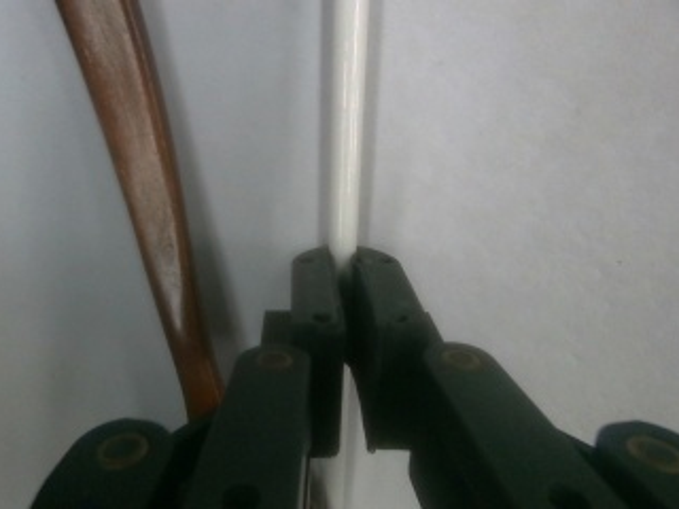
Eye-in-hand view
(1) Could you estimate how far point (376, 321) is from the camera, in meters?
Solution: 0.072 m
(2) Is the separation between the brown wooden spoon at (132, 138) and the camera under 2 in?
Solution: No
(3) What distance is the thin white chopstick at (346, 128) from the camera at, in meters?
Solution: 0.100 m
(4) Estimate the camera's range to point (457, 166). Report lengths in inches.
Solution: 4.1 in
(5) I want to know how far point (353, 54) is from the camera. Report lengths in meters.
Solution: 0.096 m
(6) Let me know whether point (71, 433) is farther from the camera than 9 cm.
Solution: Yes
